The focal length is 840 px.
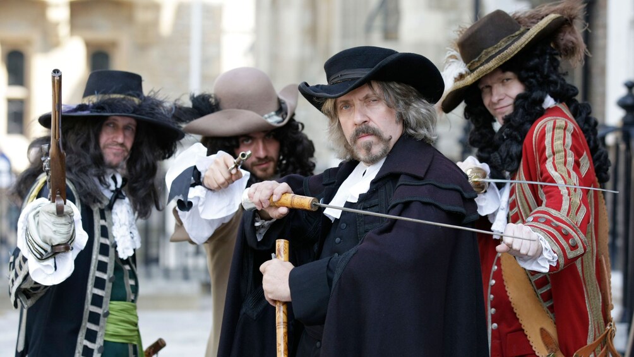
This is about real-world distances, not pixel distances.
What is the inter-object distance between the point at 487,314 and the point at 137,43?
1516 cm

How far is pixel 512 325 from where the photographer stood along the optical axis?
11.7ft

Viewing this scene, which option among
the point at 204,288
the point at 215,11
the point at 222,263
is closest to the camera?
the point at 222,263

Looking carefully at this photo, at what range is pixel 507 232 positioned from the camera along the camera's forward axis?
302 cm

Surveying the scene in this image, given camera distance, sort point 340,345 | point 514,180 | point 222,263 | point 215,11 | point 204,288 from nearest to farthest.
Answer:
point 340,345 < point 514,180 < point 222,263 < point 204,288 < point 215,11

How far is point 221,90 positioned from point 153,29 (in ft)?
44.4

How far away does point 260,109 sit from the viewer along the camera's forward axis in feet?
14.8

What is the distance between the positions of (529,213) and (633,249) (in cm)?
302

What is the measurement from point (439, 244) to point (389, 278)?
0.21 metres

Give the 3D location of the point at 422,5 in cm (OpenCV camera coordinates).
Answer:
(132, -215, 1046)

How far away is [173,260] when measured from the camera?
12.1m

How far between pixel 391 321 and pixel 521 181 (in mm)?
962

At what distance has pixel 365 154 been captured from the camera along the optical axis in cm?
315

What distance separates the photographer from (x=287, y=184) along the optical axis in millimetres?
3232

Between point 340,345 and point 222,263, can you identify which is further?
point 222,263

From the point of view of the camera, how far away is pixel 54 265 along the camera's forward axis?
348 centimetres

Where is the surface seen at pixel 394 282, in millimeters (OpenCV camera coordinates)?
(259, 344, 2797)

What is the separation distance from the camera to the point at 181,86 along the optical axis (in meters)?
17.9

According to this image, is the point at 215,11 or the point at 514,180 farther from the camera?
the point at 215,11

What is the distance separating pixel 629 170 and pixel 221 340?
173 inches

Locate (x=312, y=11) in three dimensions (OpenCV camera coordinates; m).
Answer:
(-0.08, -2.91, 14.66)

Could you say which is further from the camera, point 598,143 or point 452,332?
point 598,143

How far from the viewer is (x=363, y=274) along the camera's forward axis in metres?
2.83
